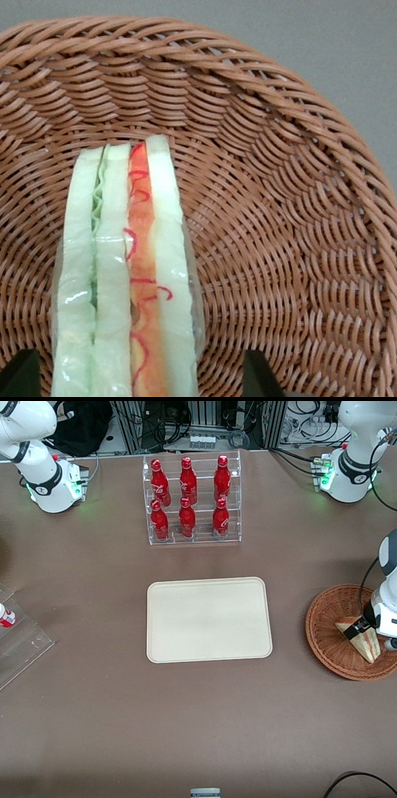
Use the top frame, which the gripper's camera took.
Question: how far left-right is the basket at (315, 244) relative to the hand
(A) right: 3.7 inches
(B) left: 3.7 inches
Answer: A

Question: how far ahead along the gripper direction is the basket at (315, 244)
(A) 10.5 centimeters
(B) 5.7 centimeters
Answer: B

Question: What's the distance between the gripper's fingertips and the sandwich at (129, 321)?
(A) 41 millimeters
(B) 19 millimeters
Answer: A

